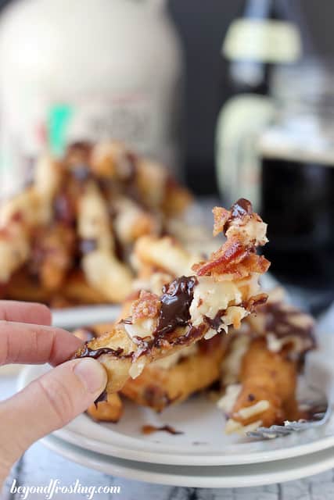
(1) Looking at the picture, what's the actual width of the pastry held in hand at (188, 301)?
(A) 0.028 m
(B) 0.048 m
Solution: (A)
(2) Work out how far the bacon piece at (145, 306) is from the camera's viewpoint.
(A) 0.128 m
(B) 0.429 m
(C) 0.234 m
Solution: (B)
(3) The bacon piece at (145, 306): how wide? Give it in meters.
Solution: 0.011 m
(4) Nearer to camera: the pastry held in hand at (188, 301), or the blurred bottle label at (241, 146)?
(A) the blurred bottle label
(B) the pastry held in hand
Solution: (B)
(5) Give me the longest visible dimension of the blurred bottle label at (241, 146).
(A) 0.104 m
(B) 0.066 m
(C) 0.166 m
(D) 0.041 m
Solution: (A)
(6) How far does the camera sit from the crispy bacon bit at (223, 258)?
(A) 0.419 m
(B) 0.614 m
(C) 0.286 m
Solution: (A)
